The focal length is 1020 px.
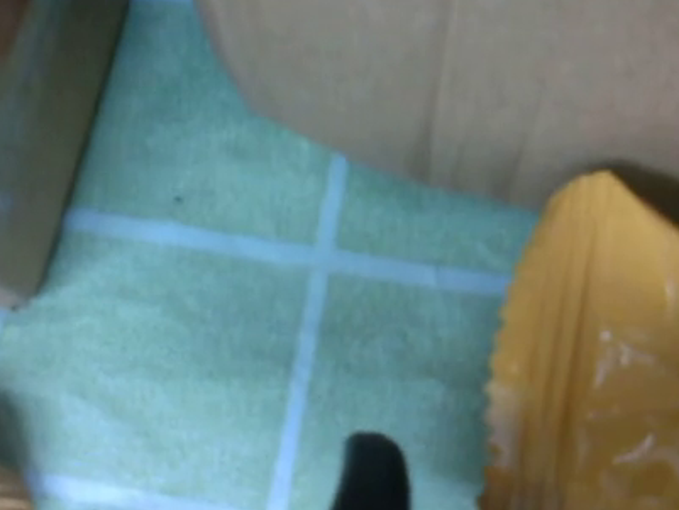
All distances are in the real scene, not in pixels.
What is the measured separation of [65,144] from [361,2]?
45 mm

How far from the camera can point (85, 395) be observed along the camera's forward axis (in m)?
0.151

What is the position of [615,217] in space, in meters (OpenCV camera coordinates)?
(0.032, -0.004, 0.121)

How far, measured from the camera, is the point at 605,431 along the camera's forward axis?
11.4 cm

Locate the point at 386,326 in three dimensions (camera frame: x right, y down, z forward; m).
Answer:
(0.007, 0.011, 0.152)

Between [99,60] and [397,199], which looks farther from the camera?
[397,199]

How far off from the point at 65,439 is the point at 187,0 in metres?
0.072

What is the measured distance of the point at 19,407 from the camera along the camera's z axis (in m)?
0.150

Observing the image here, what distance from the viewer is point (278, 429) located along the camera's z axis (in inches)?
5.86

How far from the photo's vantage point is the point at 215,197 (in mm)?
158

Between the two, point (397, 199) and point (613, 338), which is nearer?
point (613, 338)

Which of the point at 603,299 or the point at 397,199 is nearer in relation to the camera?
the point at 603,299

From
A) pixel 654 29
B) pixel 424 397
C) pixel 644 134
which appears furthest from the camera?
pixel 424 397

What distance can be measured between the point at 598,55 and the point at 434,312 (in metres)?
0.054

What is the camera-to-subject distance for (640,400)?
11.5cm

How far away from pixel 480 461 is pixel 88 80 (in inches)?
2.97

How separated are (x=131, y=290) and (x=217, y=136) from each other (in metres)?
0.028

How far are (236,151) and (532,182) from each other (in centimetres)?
4.6

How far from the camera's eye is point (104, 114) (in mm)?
162

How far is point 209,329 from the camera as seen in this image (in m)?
0.153

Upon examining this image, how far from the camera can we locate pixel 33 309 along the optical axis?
0.154 metres

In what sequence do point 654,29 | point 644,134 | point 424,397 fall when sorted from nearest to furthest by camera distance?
point 654,29 < point 644,134 < point 424,397

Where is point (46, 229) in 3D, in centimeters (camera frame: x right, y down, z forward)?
(-4.0, -0.3, 13.7)
